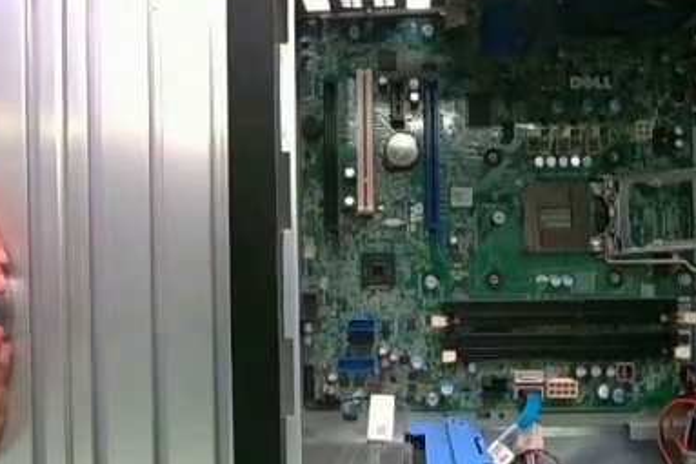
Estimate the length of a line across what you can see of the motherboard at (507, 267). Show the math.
Real size ≈ 21.5 cm
Edges: (507, 59), (507, 408)
Size in the image = 408 − 59 = 349 px
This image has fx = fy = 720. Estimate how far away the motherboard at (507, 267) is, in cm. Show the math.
Distance = focal length × real size ÷ size in the image = 720 × 21.5 ÷ 349 = 44.4 cm
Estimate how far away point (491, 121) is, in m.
0.44
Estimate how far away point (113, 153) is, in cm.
46.0
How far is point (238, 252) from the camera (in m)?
0.29
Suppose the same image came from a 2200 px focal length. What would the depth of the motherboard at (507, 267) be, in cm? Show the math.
Distance = focal length × real size ÷ size in the image = 2200 × 21.5 ÷ 349 = 135.5 cm
